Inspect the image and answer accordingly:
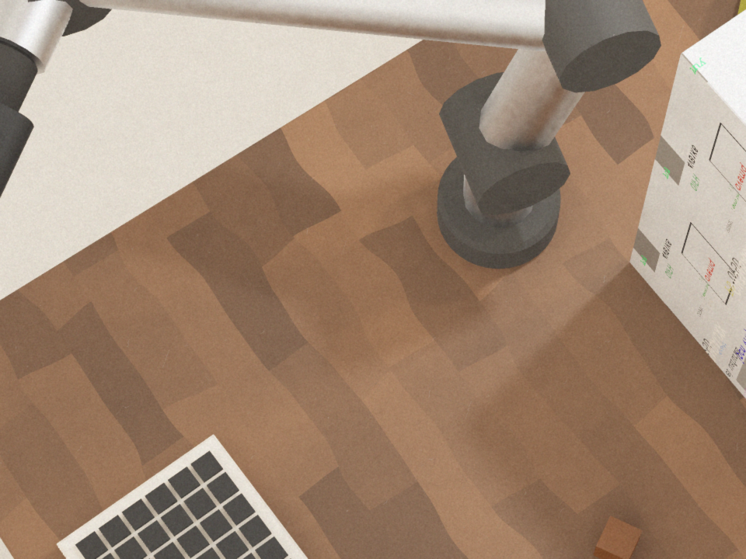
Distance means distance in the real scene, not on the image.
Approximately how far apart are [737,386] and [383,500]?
0.260m

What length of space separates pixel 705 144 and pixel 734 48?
7.1cm

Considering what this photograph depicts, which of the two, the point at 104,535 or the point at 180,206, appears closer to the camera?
the point at 104,535

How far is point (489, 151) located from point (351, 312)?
182 mm

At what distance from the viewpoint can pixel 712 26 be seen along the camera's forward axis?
5.340 ft

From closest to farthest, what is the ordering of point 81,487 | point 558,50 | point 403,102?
1. point 558,50
2. point 81,487
3. point 403,102

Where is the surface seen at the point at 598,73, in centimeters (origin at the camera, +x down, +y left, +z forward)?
(-12.6, -13.8, 132.7)

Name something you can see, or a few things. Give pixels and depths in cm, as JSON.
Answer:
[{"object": "cube", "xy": [617, 540], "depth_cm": 145.1}]

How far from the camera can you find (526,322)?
5.044ft

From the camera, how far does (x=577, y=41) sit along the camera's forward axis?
50.97 inches

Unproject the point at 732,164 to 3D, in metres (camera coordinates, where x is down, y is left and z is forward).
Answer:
(-0.069, -0.215, 1.296)

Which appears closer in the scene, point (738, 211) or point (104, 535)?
point (738, 211)

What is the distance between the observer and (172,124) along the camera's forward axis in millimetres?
2445

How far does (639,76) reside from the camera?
5.289ft

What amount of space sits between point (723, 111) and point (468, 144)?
227 mm

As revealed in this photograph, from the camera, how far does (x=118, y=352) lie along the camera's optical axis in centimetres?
153.3

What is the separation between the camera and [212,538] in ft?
4.796

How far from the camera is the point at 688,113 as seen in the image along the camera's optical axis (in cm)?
130.8
